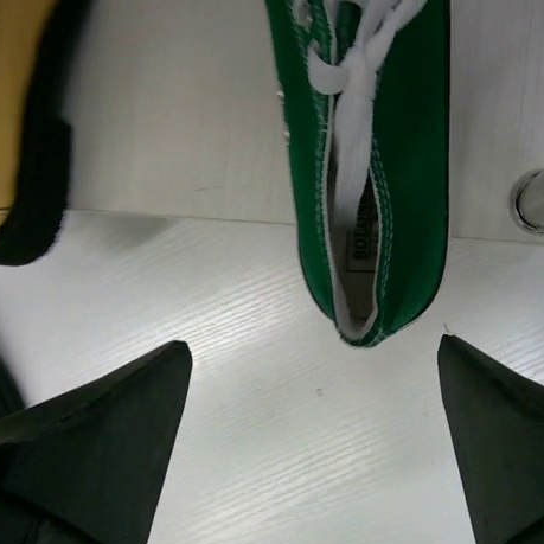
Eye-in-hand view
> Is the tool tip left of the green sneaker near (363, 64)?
Yes.
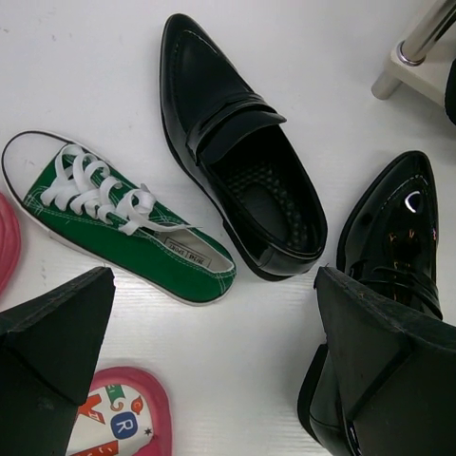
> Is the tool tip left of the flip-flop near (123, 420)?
No.
